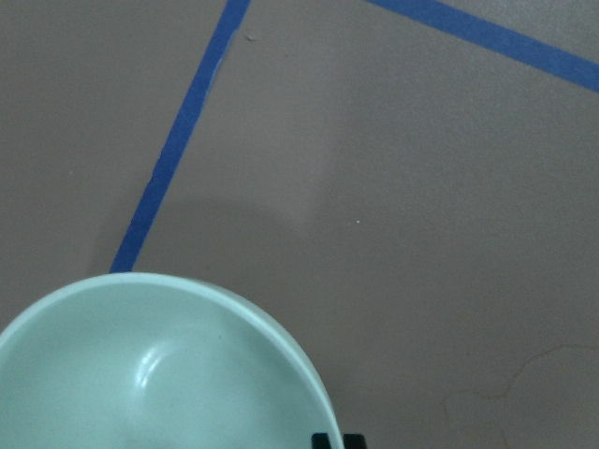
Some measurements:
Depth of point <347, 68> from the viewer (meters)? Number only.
0.183
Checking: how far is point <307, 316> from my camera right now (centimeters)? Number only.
18.9
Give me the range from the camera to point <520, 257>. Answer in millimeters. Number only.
175
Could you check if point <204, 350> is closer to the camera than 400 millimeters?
yes
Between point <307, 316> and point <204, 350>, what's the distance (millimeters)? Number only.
47
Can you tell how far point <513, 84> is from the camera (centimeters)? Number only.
17.3
